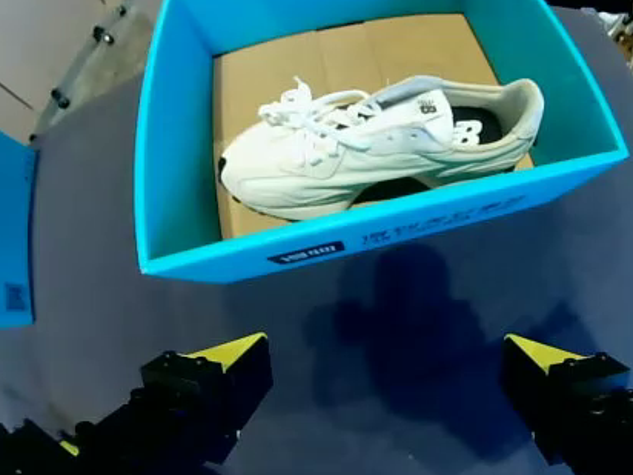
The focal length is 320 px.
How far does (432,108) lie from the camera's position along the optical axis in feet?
0.715

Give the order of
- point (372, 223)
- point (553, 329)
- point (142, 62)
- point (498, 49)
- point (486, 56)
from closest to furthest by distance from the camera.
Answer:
point (372, 223), point (553, 329), point (498, 49), point (486, 56), point (142, 62)

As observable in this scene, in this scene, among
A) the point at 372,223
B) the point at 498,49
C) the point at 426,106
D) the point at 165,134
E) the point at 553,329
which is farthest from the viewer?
the point at 498,49

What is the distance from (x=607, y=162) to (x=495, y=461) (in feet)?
1.076

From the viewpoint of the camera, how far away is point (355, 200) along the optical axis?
318 mm

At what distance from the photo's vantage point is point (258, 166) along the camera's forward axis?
0.885ft

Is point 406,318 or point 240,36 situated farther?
point 240,36

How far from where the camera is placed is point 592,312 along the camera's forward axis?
0.867 feet

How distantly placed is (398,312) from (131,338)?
31.8cm

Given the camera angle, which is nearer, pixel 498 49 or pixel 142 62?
pixel 498 49

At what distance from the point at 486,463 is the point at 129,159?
0.570m

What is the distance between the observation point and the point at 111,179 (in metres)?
0.380

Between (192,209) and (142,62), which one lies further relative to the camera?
(142,62)

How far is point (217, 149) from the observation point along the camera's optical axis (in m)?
0.353

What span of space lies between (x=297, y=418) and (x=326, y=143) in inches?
10.46

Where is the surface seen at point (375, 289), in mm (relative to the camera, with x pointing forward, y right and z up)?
(308, 56, -51)

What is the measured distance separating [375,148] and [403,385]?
0.737 feet

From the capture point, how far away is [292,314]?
0.316 meters

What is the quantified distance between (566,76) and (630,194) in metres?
0.226

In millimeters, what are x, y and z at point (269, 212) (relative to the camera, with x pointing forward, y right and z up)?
(302, -44, 22)

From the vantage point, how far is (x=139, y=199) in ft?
0.671

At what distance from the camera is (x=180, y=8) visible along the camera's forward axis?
0.270m

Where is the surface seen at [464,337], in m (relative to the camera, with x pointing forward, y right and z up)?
(0.287, 0.143, -0.102)
